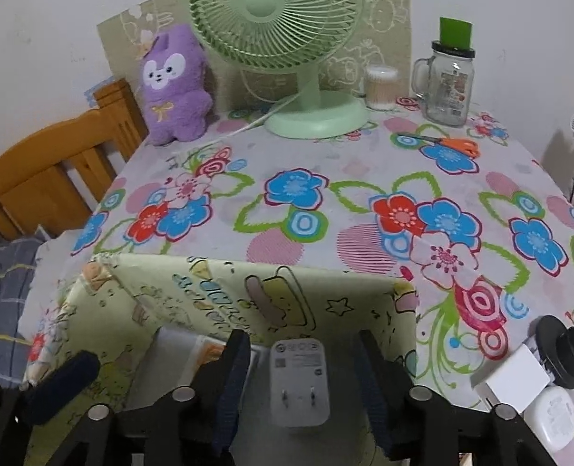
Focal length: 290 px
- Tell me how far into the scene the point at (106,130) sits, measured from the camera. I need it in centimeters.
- About 52.6 cm
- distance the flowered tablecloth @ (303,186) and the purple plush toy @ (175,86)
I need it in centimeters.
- About 30.0 cm
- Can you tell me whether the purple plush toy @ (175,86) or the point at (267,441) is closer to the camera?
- The point at (267,441)
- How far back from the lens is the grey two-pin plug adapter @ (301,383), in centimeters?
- About 12.8 cm
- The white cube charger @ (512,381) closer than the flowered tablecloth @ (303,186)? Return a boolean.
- True
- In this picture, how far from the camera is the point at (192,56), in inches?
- About 16.4 in
